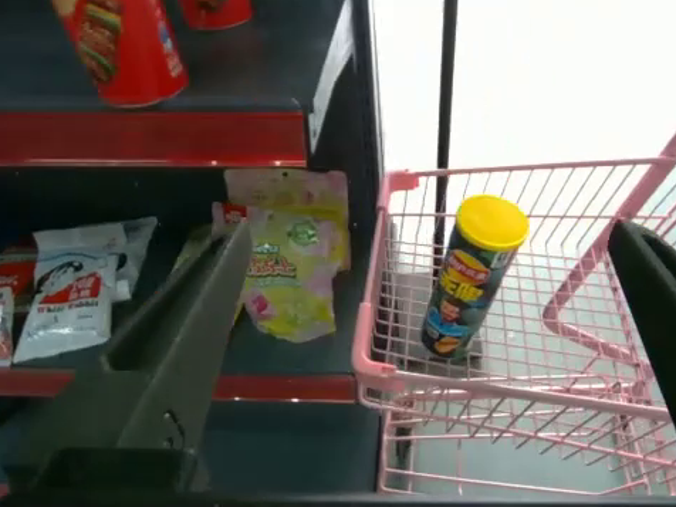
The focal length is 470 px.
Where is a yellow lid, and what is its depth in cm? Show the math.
Location: (493, 223)
Edge pixels: (457, 211), (526, 234)
Size in the image = √((526 - 457)² + (234 - 211)²) = 73 px
Physical size ≈ 6.6 cm
Depth = focal length · physical size / size in the image = 470 · 6.6 / 73 = 42.5 cm
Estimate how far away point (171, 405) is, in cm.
8.0
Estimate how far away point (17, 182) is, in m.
0.81
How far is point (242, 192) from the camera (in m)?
0.66
